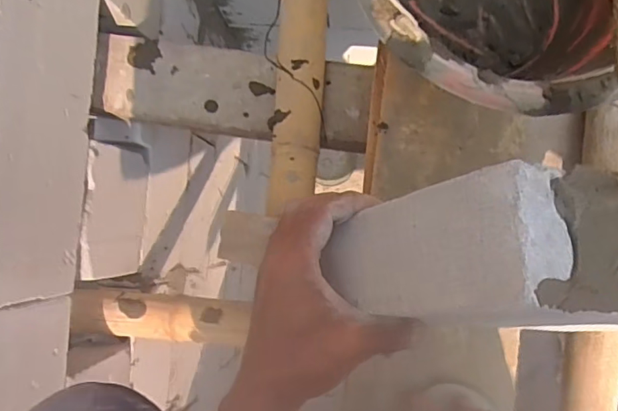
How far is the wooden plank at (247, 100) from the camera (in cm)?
74.3
